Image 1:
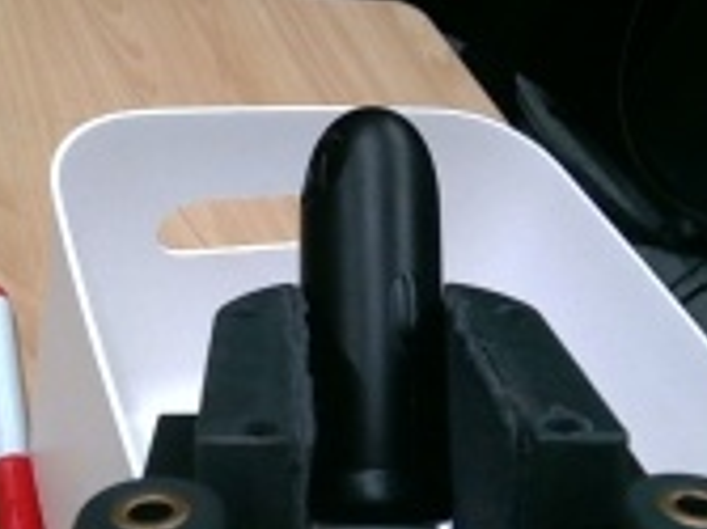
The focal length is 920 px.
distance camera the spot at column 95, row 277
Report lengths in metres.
0.308 meters
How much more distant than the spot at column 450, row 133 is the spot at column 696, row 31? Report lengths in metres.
1.192 meters
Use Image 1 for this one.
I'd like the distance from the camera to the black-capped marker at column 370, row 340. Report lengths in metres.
0.103 meters
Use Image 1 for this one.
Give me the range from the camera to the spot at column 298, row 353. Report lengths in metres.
0.090 meters
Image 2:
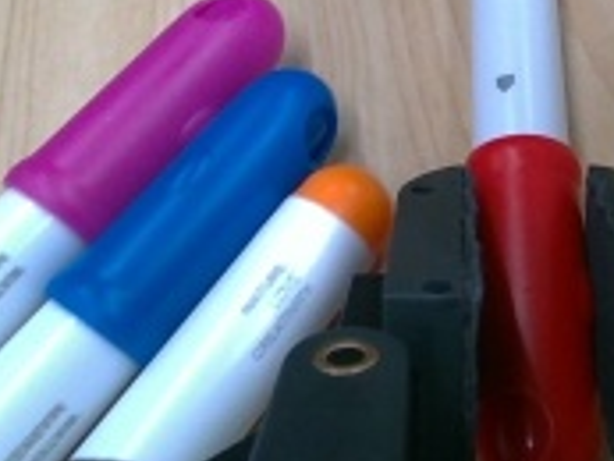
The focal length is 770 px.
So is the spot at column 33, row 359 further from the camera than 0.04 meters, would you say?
Yes
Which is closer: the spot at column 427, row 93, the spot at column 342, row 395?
The spot at column 342, row 395
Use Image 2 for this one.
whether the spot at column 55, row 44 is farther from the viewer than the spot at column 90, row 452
Yes
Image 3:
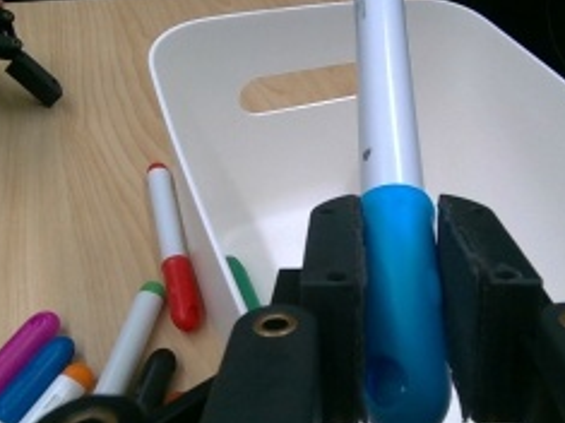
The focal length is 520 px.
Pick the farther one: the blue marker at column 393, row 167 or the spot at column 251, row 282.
The spot at column 251, row 282
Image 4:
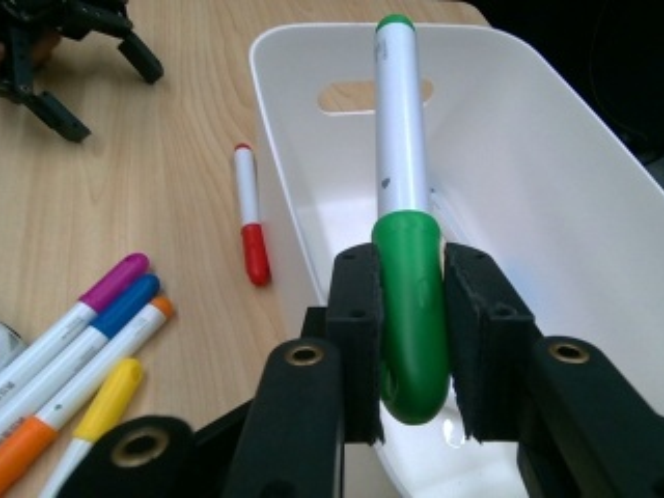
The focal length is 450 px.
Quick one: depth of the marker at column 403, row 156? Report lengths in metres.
0.134 meters
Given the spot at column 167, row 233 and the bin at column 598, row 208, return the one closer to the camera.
The bin at column 598, row 208
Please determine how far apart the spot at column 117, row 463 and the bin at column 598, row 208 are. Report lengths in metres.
0.265 meters
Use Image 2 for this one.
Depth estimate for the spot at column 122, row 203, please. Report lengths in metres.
0.111 meters
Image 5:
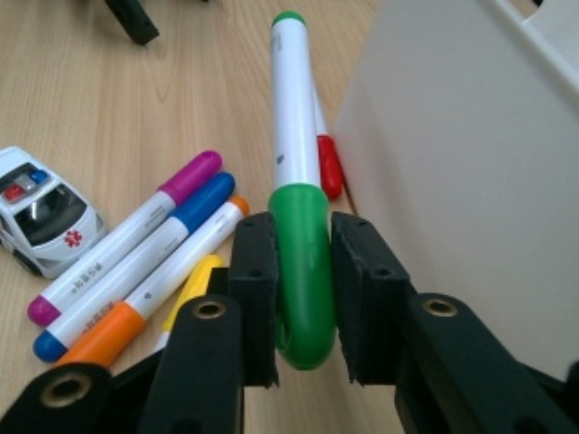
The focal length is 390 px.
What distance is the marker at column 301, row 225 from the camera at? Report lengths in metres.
0.111 meters
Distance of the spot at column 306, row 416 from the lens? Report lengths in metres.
0.186 meters
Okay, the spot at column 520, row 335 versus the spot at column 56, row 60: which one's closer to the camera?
The spot at column 520, row 335
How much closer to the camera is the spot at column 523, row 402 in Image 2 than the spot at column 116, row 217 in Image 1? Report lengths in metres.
0.213 meters
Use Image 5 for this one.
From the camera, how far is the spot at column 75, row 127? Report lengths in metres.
0.248 meters
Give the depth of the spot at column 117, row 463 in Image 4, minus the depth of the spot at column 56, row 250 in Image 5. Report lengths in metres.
-0.125 meters
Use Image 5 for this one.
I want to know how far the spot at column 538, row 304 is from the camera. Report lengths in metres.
0.130 meters
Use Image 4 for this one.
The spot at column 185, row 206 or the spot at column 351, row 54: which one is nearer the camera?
The spot at column 351, row 54
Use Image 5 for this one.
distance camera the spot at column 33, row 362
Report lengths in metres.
0.170 meters
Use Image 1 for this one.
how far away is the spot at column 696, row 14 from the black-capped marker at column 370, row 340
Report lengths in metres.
1.563 meters
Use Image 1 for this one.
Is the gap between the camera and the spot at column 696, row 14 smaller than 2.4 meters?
Yes
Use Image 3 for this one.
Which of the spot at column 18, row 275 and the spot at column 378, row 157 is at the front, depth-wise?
The spot at column 378, row 157
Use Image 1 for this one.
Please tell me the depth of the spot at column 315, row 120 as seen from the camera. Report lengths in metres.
0.306 meters
